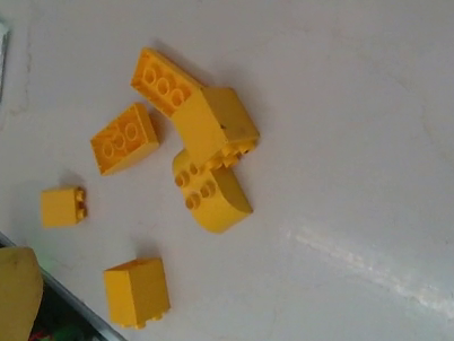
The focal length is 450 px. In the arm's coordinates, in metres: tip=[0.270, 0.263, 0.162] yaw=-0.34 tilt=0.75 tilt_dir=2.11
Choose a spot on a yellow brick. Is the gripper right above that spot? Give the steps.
Yellow brick: at (216, 129)
Going straight down, the gripper lands at: (438, 179)
Offset right in the image: about -0.114 m
Offset up in the image: about 0.022 m
Image right, in the arm's axes = (cos(yaw), sin(yaw)) = (cos(-0.34), sin(-0.34)) = (0.943, -0.333)
Image up, in the arm's axes = (-sin(yaw), cos(yaw)) = (0.333, 0.943)
Move = offset right * image right + offset up * image up = -0.114 * (0.943, -0.333) + 0.022 * (0.333, 0.943) = (-0.100, 0.059) m
Goal = tip + move = (0.270, 0.263) + (-0.100, 0.059) = (0.170, 0.322) m
Distance to move = sqrt((-0.100)^2 + 0.059^2) = 0.116 m
Lined up (within 0.02 m)? 0.116 >= 0.02, so no
